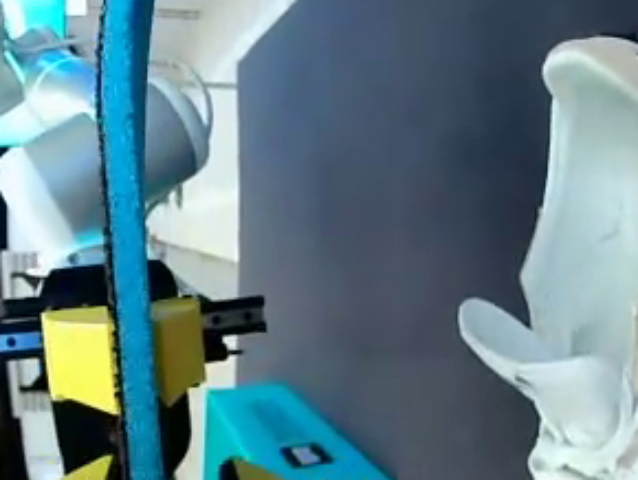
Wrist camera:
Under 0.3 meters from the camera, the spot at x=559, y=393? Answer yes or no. yes
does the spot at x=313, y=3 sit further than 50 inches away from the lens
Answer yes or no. no
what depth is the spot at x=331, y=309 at Around 638 millimeters.
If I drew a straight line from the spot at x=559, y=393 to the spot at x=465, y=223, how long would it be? Just about 268 millimeters.
